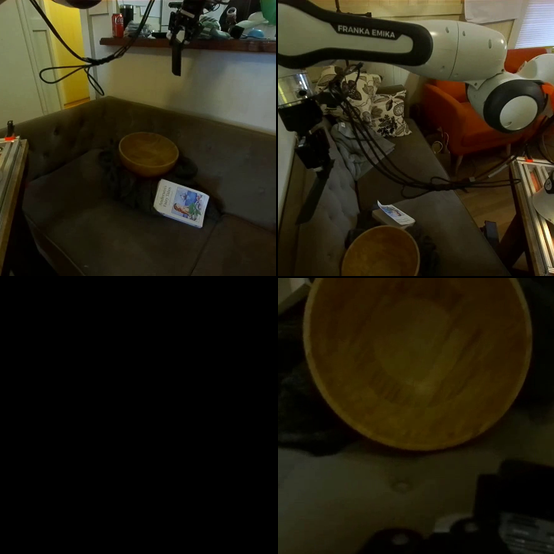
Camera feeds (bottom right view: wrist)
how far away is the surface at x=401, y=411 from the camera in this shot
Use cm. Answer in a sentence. Measured from the camera, the surface at x=401, y=411 is 66.0cm away.
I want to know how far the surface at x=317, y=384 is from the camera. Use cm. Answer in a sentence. The z-distance from the camera to the surface at x=317, y=384 is 56.3cm.
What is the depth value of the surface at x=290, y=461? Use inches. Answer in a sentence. In camera coordinates, the surface at x=290, y=461 has a depth of 23.9in.
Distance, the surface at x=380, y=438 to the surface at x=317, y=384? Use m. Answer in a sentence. The Euclidean distance from the surface at x=380, y=438 to the surface at x=317, y=384 measures 0.097m.
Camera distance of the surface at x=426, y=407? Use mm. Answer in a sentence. The surface at x=426, y=407 sits 675mm from the camera.
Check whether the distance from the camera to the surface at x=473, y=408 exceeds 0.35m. Yes
